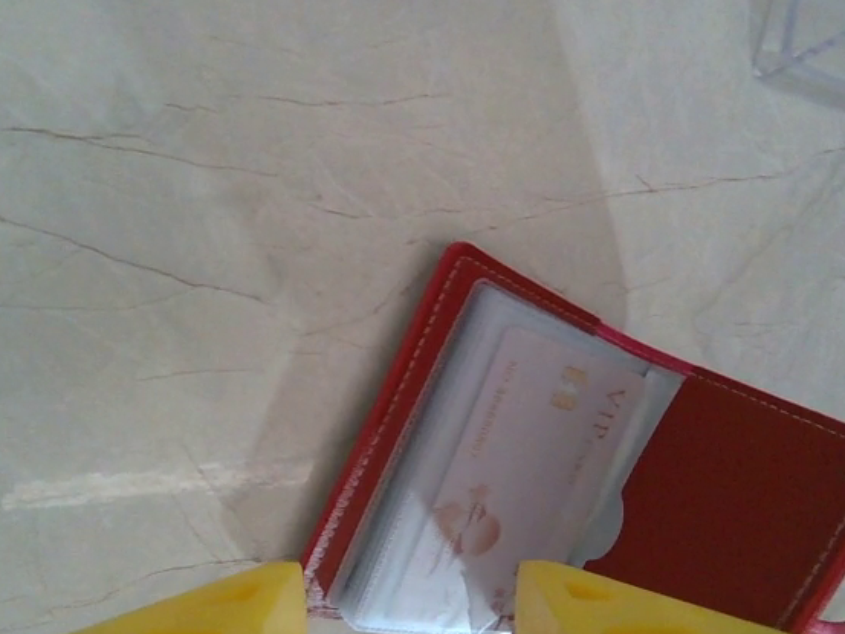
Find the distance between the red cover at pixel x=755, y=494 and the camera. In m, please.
0.142 m
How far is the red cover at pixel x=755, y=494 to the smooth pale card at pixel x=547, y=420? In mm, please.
52 mm
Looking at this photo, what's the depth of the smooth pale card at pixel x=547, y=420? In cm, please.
16.0 cm
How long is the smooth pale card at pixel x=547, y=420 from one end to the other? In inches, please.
3.4 in
